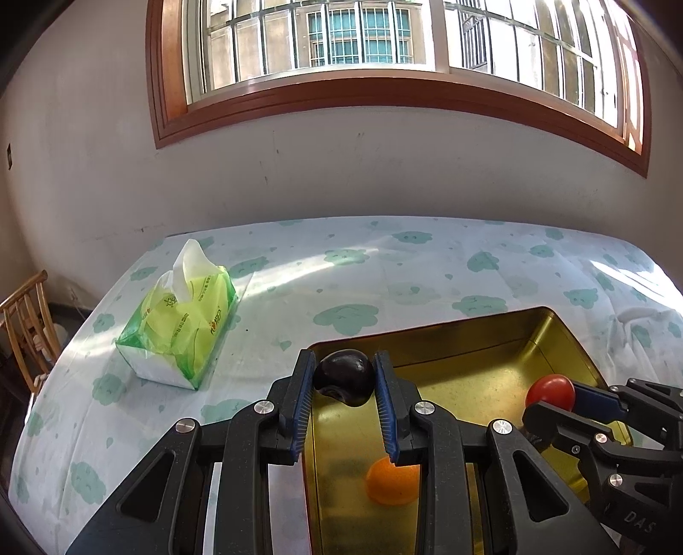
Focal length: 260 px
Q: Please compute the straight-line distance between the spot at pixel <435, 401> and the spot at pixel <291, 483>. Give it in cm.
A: 13.1 cm
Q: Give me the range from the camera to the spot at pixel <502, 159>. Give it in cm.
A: 47.2 cm
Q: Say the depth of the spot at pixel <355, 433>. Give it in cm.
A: 17.8 cm
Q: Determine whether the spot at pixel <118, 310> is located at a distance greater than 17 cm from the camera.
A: Yes
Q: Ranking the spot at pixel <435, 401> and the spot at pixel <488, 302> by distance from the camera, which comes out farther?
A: The spot at pixel <488, 302>
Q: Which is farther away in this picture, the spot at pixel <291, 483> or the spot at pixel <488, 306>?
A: The spot at pixel <488, 306>
